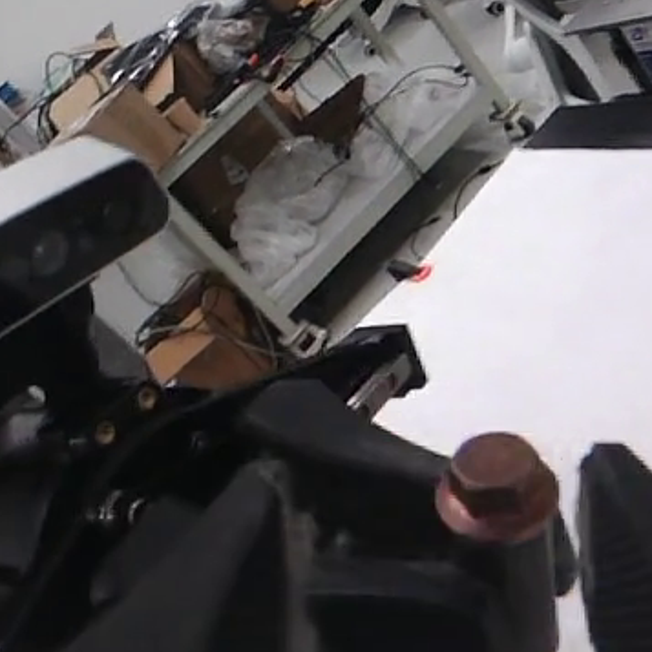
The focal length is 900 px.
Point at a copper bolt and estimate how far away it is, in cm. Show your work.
Position in the image: (495, 494)
Edges: (450, 466), (551, 516)
Span in the image = √((551 - 450)² + (516 - 466)²) = 113 px
Actual span ≈ 1.9 cm
Distance from the camera = focal length · actual span / span in the image = 900 · 1.9 / 113 = 15.1 cm
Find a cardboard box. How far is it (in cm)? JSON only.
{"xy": [121, 119], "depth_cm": 258.6}
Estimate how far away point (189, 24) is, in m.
2.934
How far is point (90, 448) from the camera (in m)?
0.191
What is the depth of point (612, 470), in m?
0.102
